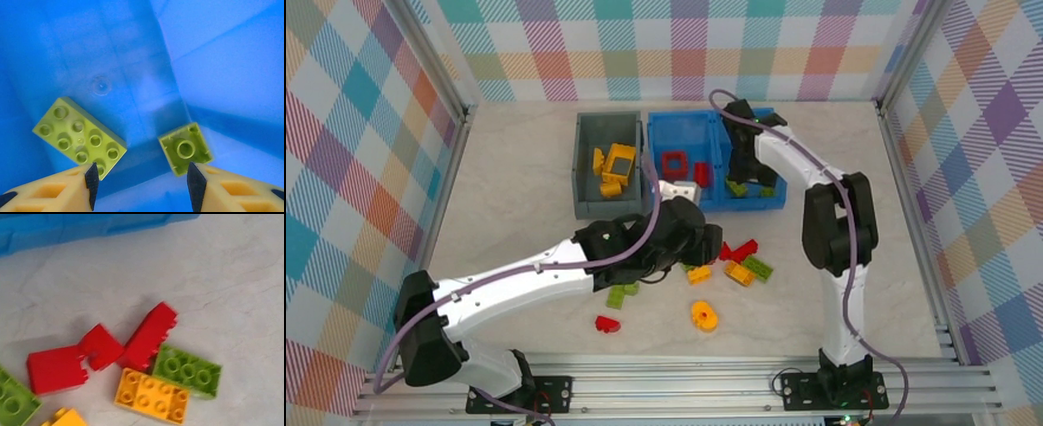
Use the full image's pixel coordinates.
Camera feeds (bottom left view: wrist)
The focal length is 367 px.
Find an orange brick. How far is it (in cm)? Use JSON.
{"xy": [152, 397], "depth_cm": 31.0}
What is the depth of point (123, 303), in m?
0.350
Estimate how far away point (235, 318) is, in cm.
39.0
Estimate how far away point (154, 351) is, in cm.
31.2
